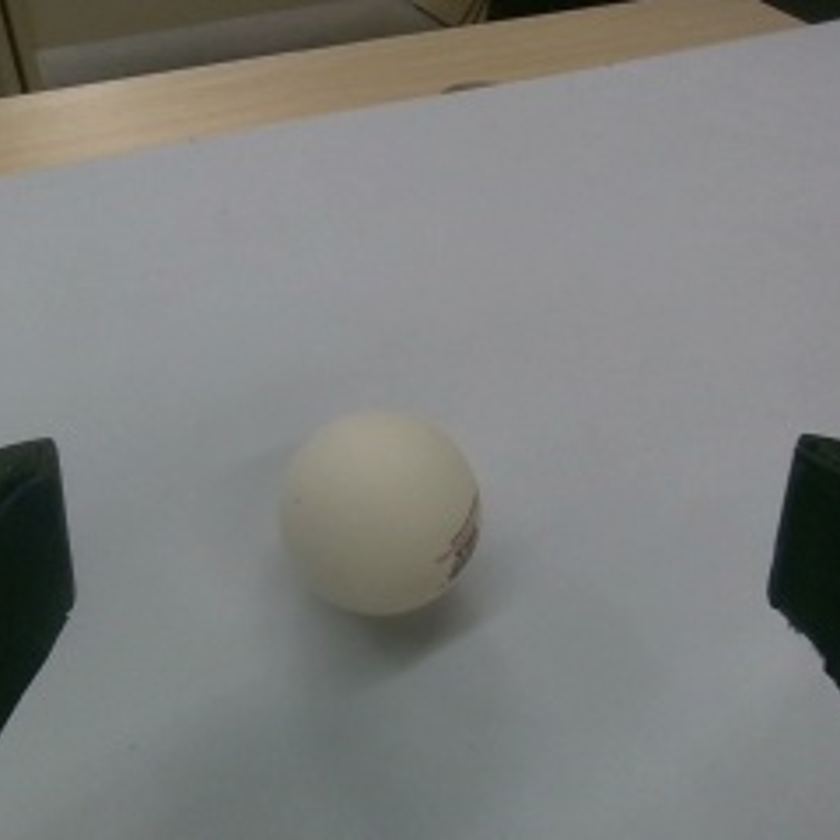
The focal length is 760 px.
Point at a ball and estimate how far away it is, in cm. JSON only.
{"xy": [383, 516], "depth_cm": 13.4}
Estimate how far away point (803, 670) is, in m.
0.15
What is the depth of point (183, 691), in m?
0.14
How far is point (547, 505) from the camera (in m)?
0.18
